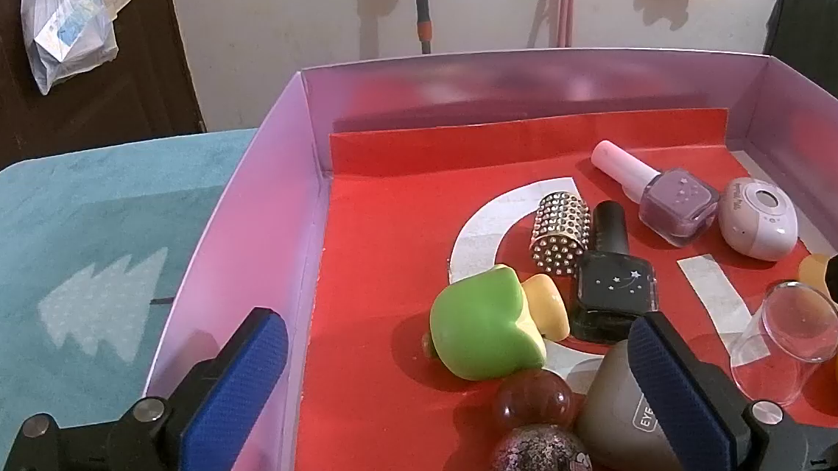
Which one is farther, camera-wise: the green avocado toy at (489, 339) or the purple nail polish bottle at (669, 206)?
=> purple nail polish bottle
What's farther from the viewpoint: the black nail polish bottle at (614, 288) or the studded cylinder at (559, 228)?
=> studded cylinder
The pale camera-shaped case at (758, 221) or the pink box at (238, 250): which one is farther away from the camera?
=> pale camera-shaped case
